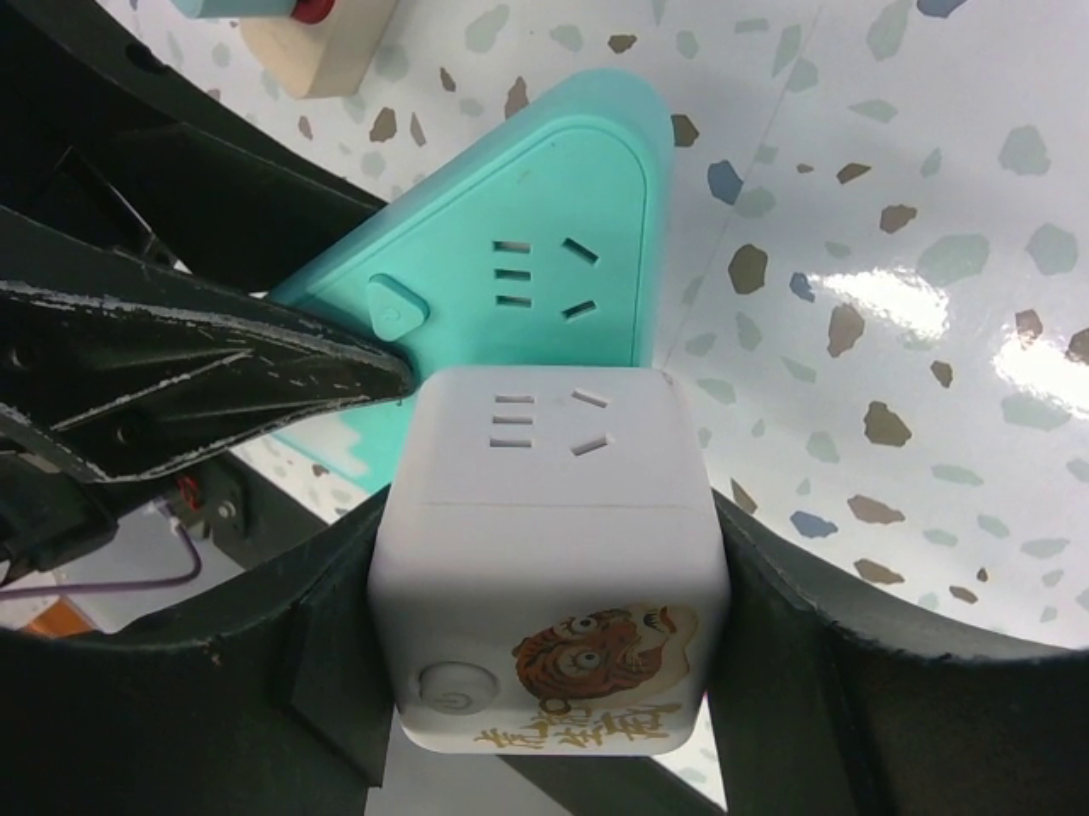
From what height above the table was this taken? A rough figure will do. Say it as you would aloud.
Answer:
Twenty-five centimetres
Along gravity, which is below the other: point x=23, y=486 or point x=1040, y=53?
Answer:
Point x=1040, y=53
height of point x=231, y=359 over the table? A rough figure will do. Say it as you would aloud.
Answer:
Seventeen centimetres
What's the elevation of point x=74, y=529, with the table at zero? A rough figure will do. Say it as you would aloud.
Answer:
Eleven centimetres
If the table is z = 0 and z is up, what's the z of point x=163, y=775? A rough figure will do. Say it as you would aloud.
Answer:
Twenty-three centimetres
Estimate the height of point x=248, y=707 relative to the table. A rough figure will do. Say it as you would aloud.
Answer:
Twenty-two centimetres
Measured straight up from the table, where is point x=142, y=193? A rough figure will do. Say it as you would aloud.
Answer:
Fifteen centimetres
